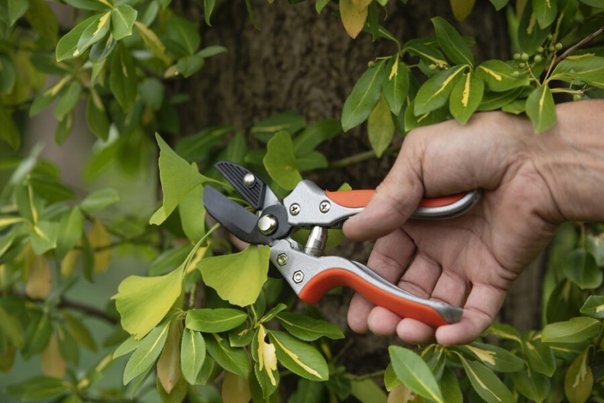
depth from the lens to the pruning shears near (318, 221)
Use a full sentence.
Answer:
The pruning shears near (318, 221) appears at a camera distance of 0.703 meters.
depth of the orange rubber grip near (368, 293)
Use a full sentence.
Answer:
The orange rubber grip near (368, 293) appears at a camera distance of 0.676 meters.
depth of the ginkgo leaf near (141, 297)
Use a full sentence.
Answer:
The ginkgo leaf near (141, 297) appears at a camera distance of 0.688 meters.
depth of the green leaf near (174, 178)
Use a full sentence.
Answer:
The green leaf near (174, 178) appears at a camera distance of 0.685 meters.
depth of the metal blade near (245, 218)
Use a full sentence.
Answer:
The metal blade near (245, 218) appears at a camera distance of 0.714 meters.
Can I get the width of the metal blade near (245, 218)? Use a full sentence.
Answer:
Measured across, the metal blade near (245, 218) comes to 0.021 meters.
